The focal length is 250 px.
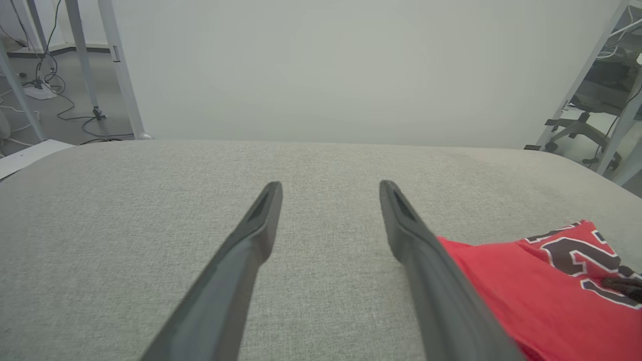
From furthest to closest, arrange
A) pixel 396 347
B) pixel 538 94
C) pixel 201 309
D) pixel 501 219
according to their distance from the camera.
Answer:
pixel 538 94
pixel 501 219
pixel 396 347
pixel 201 309

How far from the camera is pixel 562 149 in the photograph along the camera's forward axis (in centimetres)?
132.6

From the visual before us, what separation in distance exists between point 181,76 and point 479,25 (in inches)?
25.76

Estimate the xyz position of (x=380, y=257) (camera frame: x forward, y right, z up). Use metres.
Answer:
(0.223, 0.055, -0.078)

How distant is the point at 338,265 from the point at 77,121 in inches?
54.48

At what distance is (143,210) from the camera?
0.24 metres

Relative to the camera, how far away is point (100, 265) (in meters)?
0.19

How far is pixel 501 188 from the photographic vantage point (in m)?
0.35

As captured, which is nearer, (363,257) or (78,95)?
(363,257)

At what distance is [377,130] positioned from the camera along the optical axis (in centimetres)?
63.6

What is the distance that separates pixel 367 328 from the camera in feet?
0.57

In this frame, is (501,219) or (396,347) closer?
(396,347)

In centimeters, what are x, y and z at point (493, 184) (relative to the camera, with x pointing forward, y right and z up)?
(36.0, 25.9, -1.7)

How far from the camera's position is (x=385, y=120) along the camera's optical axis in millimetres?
623

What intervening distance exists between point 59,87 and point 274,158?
176.0cm

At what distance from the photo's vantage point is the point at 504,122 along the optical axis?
2.154ft

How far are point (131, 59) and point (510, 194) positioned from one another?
732 mm

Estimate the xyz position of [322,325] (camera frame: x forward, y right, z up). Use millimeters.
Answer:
(172, 2, -109)

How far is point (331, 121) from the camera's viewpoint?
612 mm

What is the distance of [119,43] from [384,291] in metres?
0.64

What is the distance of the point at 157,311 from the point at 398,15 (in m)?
0.60

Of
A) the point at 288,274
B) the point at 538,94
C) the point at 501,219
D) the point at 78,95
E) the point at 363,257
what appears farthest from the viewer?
the point at 78,95

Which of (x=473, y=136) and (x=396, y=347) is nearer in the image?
(x=396, y=347)
